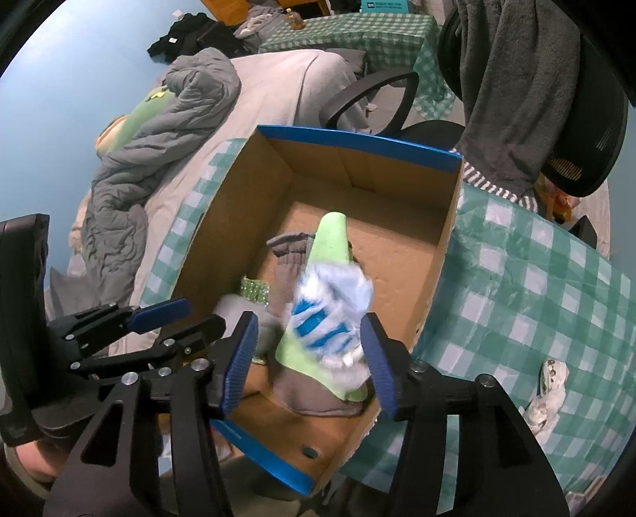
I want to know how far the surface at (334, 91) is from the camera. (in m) Roughly 0.893 metres from the viewpoint.
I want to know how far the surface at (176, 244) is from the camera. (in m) Roughly 0.412 metres from the viewpoint.
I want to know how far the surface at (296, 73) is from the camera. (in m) Roughly 0.823 metres from the viewpoint.
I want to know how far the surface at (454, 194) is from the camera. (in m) Roughly 0.167 metres from the viewpoint.
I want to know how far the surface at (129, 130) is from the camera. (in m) Roughly 0.956 metres from the viewpoint.
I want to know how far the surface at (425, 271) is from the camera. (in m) Roughly 0.249 metres from the viewpoint.
